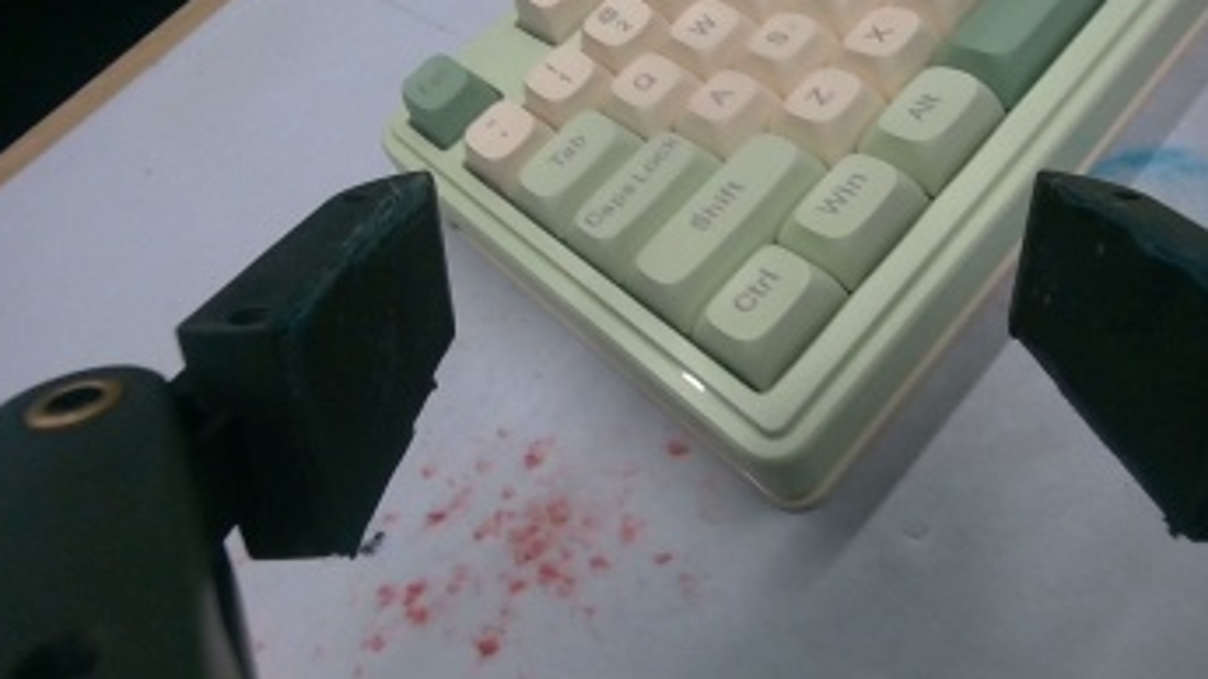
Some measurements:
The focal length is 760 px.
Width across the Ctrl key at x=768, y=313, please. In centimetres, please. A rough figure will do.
2 centimetres

